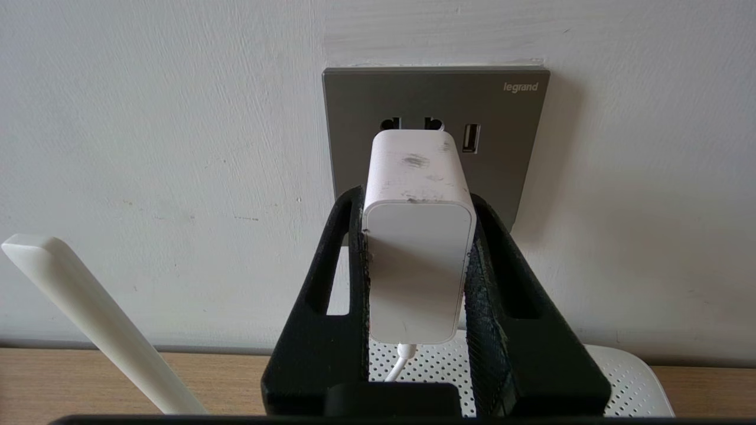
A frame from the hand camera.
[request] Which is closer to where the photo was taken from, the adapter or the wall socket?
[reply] The adapter is nearer.
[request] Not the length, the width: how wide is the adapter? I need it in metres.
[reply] I'd say 0.03 m.
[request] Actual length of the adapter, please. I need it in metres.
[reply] Around 0.07 m, longest side.
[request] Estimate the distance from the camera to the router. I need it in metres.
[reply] Roughly 0.21 m.
